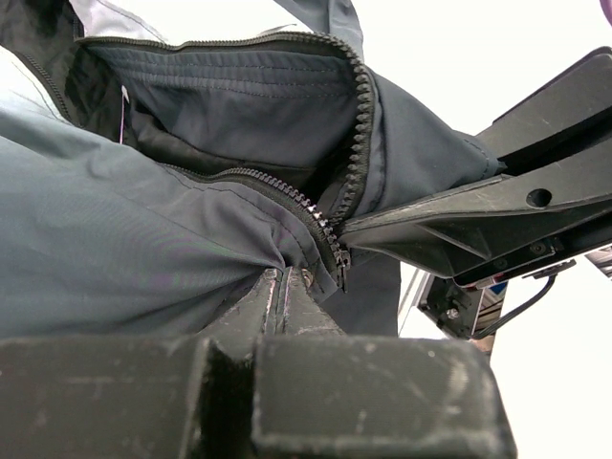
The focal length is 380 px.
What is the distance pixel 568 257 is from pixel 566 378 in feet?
1.376

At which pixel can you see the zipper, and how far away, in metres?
(330,240), 0.157 metres

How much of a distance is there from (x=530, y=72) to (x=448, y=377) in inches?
25.98

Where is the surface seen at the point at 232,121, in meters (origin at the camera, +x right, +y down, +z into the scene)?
(-0.033, -0.056, 0.189)

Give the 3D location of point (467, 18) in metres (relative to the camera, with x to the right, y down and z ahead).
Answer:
(0.246, -0.313, 0.541)

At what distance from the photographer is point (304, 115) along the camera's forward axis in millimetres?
171

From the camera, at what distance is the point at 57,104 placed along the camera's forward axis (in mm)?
319

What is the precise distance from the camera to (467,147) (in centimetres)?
14.7

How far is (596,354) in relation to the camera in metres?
0.530

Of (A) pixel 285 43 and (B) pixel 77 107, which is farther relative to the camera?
(B) pixel 77 107

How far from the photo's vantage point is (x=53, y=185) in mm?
154

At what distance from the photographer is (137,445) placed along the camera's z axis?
1.17 inches

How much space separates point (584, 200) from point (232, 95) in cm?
15.0

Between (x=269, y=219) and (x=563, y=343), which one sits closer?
(x=269, y=219)

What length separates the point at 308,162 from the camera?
18.5 centimetres

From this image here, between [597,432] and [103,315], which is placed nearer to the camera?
[103,315]

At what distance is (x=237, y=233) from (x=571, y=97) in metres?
0.144

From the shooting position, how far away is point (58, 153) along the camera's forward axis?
173mm
